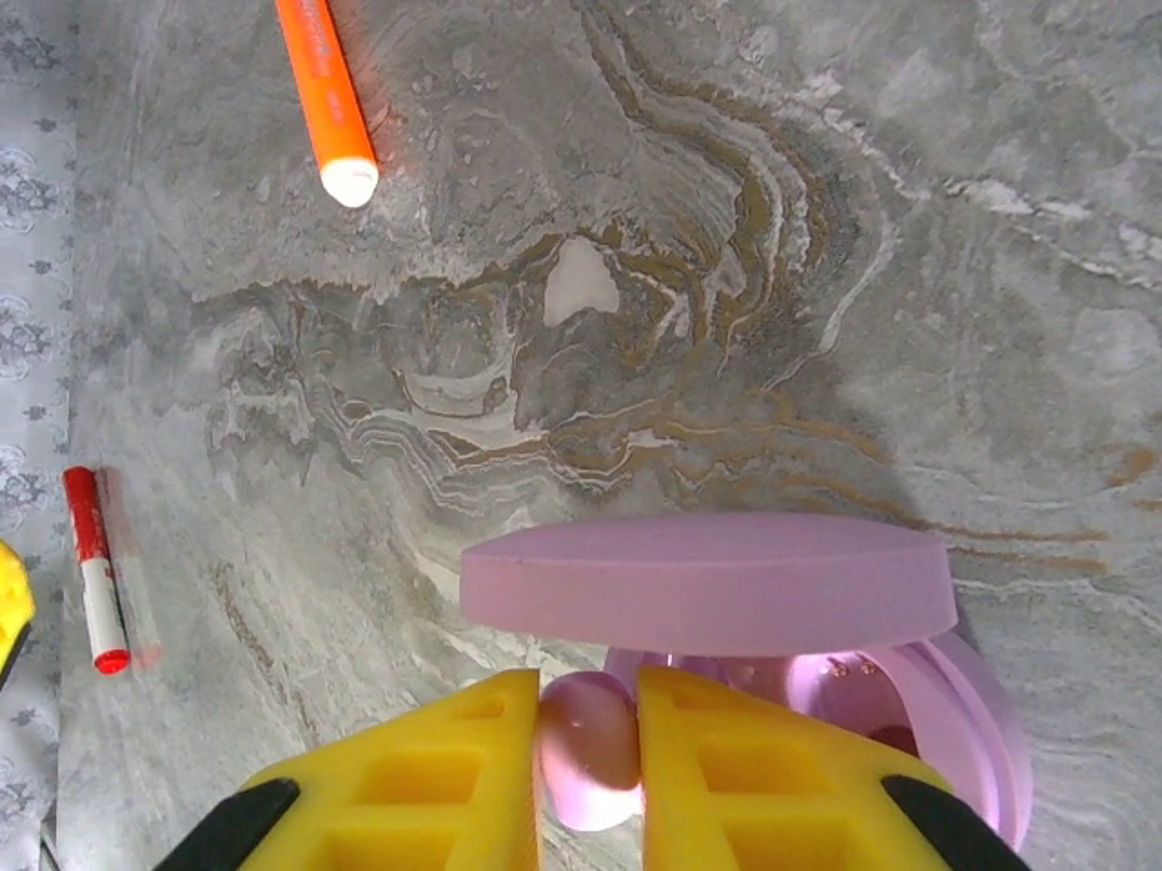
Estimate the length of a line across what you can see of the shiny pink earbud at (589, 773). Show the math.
Real size ≈ 1.9 cm
Opposite edges: (583, 671), (594, 832)
Size in pixels = √((594 − 583)² + (832 − 671)²) = 161 px
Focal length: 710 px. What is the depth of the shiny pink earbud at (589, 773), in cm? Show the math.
Depth = focal length × real size / size in pixels = 710 × 1.9 / 161 = 8.4 cm
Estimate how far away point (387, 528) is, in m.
0.20
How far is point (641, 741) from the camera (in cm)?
7.8
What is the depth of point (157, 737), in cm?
33.8
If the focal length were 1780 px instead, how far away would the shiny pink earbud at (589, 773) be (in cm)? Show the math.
Depth = focal length × real size / size in pixels = 1780 × 1.9 / 161 = 21.0 cm
